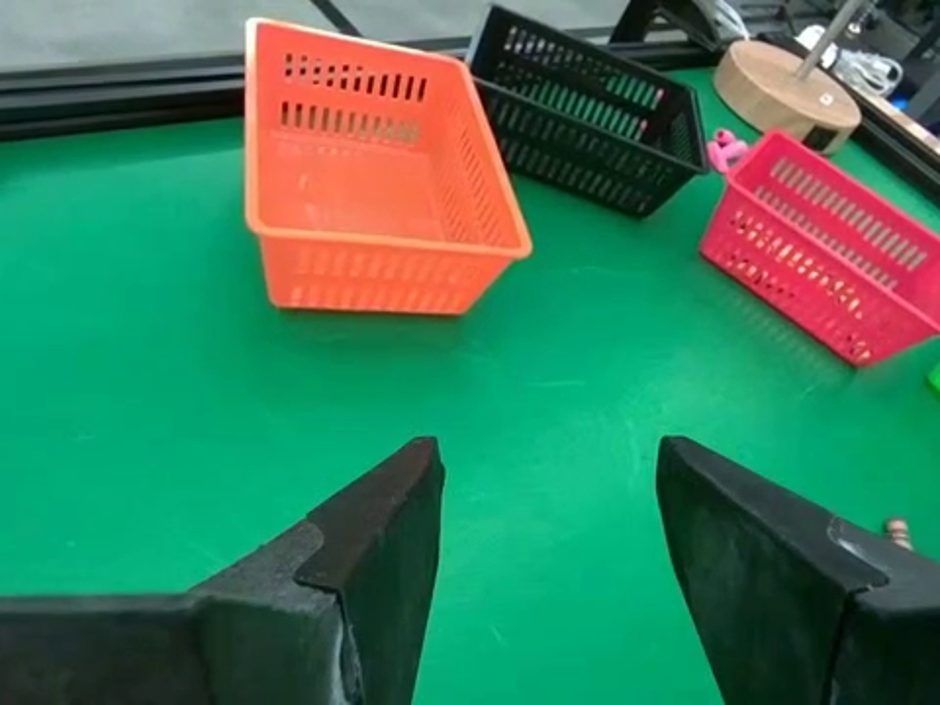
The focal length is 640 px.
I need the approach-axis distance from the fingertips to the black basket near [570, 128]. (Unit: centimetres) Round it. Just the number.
30
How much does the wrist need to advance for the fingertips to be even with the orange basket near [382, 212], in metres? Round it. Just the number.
0.25
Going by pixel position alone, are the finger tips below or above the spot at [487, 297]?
below
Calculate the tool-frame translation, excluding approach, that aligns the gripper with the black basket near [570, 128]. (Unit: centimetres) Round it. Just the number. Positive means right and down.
4, -5
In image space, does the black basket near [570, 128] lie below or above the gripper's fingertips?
above
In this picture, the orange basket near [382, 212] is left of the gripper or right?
left
